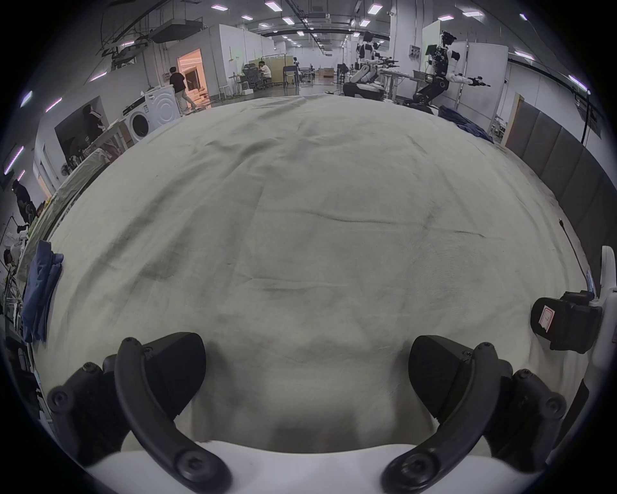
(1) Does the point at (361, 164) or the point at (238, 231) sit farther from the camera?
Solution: The point at (361, 164)
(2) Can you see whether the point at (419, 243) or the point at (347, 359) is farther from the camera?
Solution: The point at (419, 243)
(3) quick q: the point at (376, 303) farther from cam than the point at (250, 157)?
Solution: No
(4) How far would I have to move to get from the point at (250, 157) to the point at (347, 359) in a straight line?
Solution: 221 mm
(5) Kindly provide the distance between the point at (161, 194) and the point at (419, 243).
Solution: 262 mm
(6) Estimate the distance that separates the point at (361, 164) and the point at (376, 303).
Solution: 154 mm
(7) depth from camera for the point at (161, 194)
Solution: 162 mm
